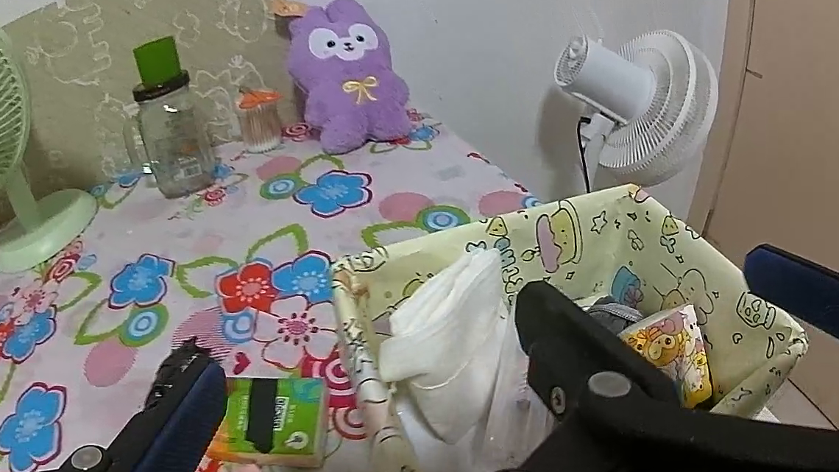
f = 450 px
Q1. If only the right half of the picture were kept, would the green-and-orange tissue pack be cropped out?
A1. yes

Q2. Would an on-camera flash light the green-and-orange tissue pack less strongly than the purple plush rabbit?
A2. no

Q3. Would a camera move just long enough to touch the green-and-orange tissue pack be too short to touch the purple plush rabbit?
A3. yes

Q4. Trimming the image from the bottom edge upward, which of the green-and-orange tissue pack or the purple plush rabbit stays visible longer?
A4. the purple plush rabbit

